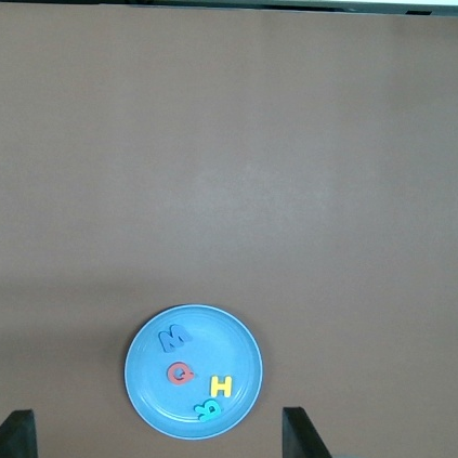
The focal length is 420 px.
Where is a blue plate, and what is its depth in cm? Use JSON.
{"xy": [193, 363], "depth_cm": 61.6}
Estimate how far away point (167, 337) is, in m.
0.609
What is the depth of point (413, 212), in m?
0.623
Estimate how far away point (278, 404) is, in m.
0.630
